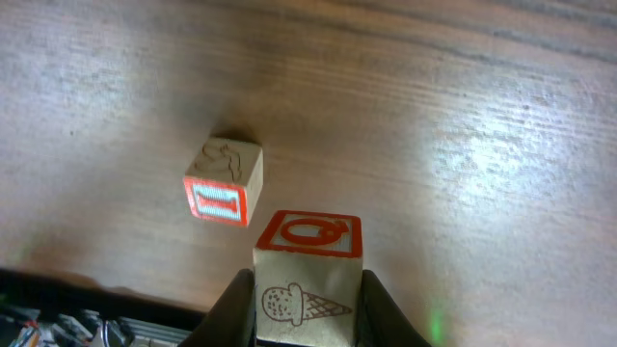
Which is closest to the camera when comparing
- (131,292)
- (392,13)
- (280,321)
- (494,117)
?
(280,321)

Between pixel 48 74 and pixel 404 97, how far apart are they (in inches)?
6.61

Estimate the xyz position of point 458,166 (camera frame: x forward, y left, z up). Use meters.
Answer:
(0.151, -0.074, 0.003)

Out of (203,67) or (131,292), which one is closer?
(203,67)

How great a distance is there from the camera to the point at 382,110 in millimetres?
136

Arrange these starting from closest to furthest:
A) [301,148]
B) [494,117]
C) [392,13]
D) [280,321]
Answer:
[280,321], [392,13], [494,117], [301,148]

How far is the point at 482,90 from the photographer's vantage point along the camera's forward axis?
0.404 ft

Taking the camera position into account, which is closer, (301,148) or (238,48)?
(238,48)

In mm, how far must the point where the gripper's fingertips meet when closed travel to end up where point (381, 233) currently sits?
111

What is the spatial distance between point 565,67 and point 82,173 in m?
0.257

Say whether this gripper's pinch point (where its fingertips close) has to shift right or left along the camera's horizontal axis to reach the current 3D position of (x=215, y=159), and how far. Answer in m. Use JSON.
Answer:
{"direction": "left", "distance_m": 0.042}

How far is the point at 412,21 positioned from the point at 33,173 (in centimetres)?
24.8

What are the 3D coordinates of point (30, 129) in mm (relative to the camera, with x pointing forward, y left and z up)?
(179, 159, 25)

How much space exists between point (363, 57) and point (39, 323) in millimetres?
438

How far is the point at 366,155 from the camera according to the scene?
155 millimetres

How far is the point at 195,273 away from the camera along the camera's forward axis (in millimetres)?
274

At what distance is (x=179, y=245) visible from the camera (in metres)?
0.244

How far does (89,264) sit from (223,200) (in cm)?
23.9

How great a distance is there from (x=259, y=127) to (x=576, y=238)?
0.605 ft

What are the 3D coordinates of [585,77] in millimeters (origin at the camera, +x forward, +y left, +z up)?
(114, -103, 35)

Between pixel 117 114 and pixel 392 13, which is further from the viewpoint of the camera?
pixel 117 114

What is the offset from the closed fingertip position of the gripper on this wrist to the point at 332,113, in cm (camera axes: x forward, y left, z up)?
(4.7, -1.2, 6.2)

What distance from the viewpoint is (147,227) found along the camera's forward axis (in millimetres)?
233

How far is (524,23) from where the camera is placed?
0.105 meters

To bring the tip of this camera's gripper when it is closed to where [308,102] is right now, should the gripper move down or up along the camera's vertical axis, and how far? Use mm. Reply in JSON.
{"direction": "up", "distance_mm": 66}

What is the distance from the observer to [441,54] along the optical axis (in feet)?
0.381

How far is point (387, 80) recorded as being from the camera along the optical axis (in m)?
0.127
